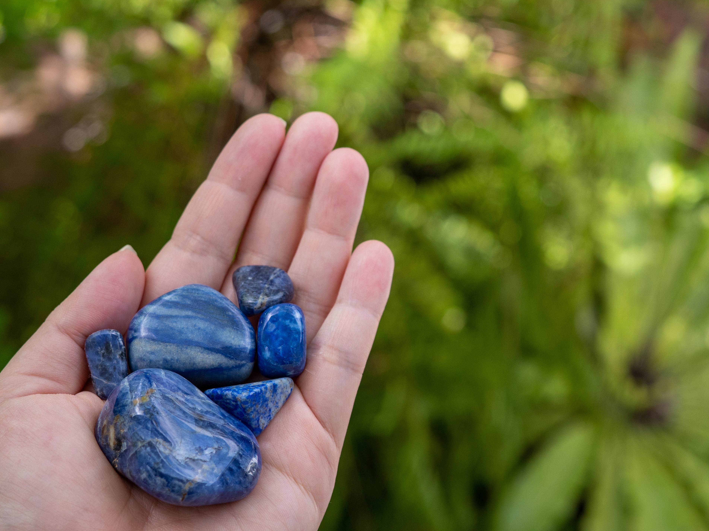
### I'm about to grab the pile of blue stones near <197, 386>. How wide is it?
Around 2.2 inches.

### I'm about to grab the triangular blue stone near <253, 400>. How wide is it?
Around 0.6 inches.

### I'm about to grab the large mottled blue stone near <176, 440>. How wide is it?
Around 1.2 inches.

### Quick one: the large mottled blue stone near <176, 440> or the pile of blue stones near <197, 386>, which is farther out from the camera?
The pile of blue stones.

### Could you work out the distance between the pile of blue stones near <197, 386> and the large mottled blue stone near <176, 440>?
Around 1.4 inches.

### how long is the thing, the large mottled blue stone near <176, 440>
Around 1.8 inches.

